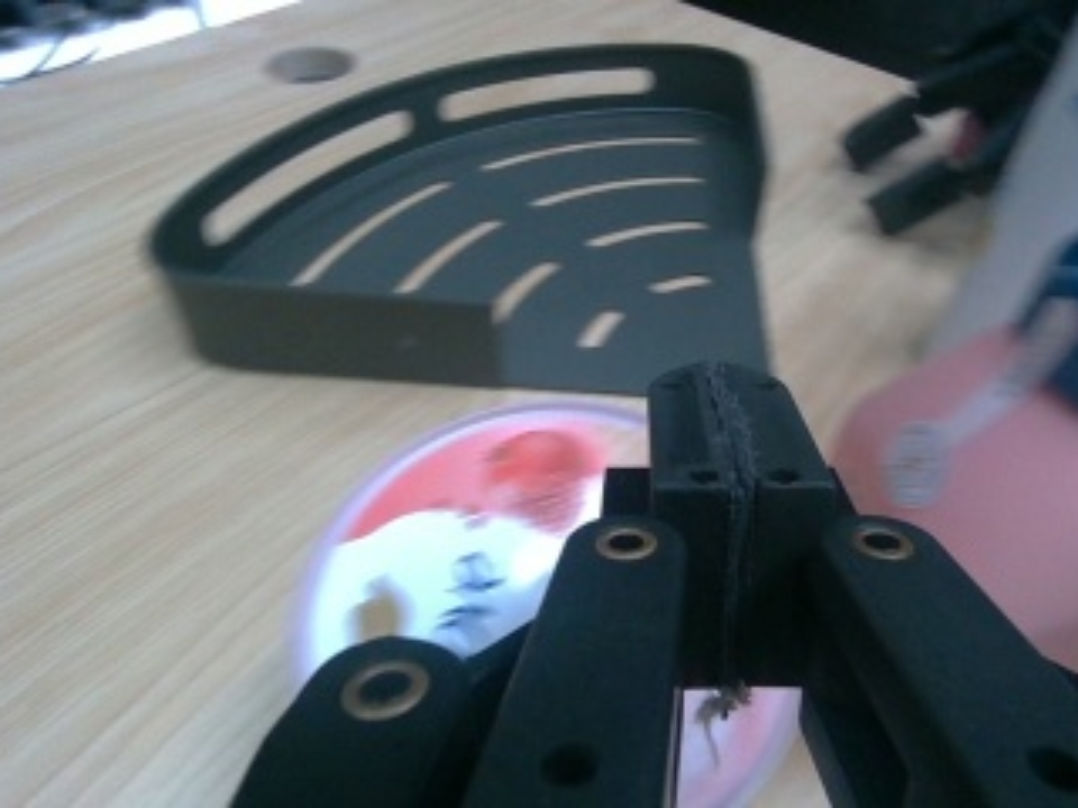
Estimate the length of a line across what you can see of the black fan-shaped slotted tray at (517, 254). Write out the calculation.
Actual size: about 24.1 cm
Edge pixels: (163, 220), (752, 220)
Size in pixels = 752 - 163 = 589 px
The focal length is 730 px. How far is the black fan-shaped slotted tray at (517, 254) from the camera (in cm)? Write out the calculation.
Depth = focal length * actual size / size in pixels = 730 * 24.1 / 589 = 29.9 cm
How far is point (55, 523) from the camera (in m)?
0.22
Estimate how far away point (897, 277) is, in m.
0.33
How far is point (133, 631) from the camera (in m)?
0.20
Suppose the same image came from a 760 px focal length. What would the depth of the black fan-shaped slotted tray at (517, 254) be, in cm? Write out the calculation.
Depth = focal length * actual size / size in pixels = 760 * 24.1 / 589 = 31.1 cm
